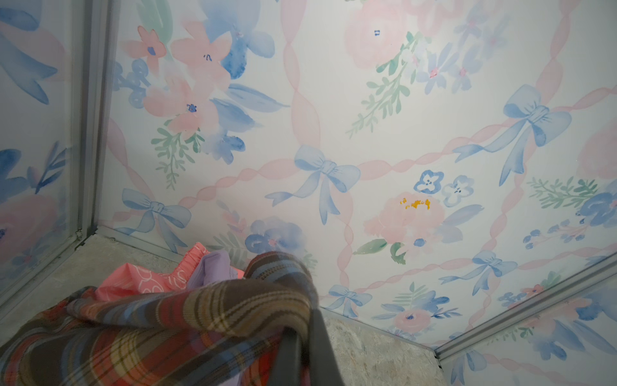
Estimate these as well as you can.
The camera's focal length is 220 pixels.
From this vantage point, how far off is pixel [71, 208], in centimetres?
Approximately 43.6 cm.
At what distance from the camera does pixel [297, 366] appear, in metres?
Around 0.063 m.
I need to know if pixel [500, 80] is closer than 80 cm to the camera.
Yes
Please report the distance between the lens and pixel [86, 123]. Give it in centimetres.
It's about 35.2 cm away.
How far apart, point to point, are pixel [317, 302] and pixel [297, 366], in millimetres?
Estimated: 36 mm.
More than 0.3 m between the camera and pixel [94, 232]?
Yes
